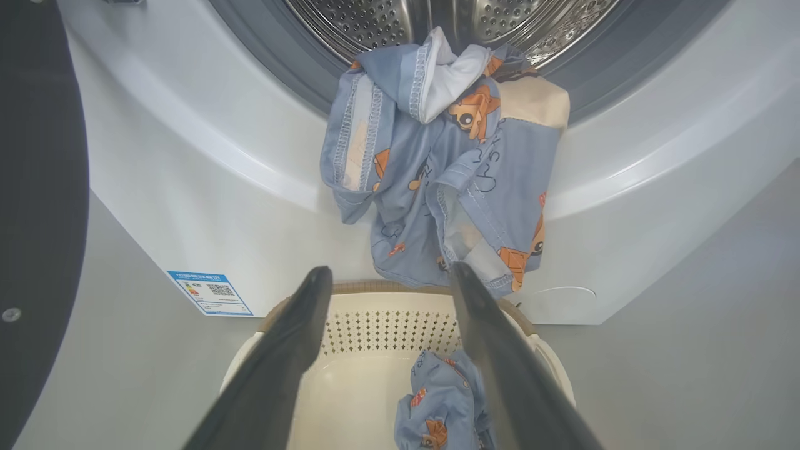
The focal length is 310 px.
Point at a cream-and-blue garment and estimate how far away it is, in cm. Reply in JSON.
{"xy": [442, 135], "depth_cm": 20.8}
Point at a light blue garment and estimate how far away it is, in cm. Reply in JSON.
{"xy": [442, 414], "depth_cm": 29.8}
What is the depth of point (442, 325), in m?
0.382
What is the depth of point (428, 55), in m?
0.184
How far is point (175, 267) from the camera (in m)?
0.325
